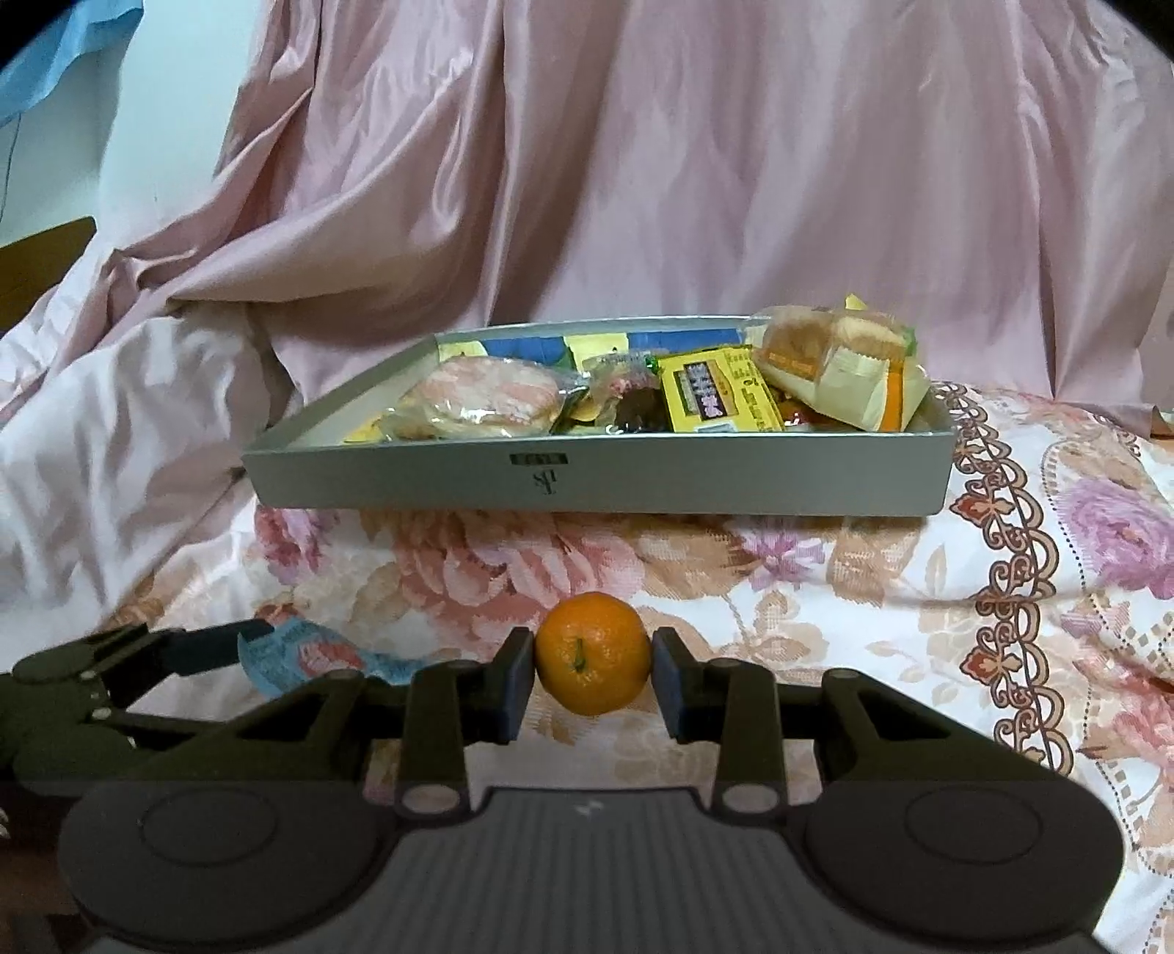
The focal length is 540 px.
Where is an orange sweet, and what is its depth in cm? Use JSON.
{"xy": [593, 650], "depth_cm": 12.4}
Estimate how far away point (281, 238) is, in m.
0.319
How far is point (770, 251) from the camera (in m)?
0.429
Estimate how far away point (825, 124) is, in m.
0.347
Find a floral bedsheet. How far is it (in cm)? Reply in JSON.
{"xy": [1021, 610], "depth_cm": 19.3}
